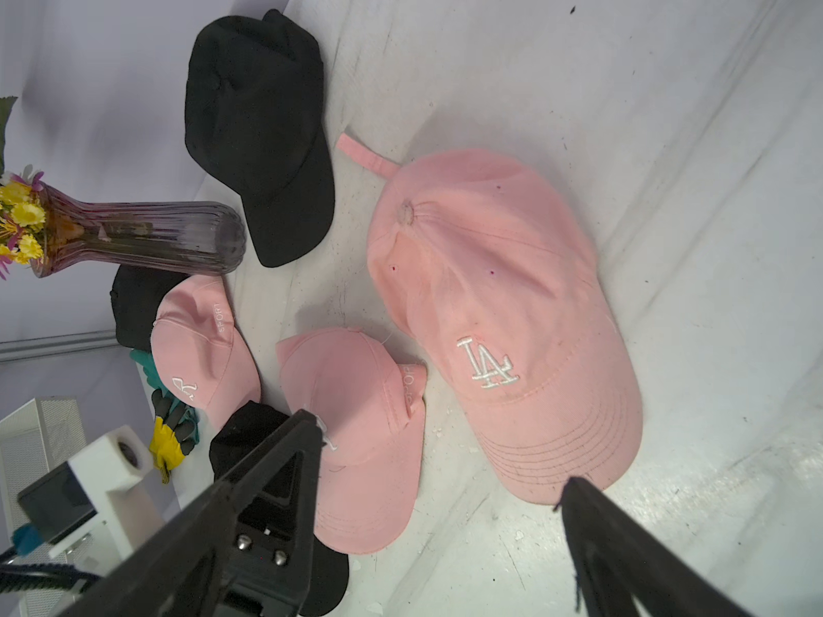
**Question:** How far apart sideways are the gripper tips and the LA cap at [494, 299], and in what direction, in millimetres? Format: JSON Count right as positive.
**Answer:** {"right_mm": 62}

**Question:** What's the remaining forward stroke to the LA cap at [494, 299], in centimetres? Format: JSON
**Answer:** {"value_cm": 14}

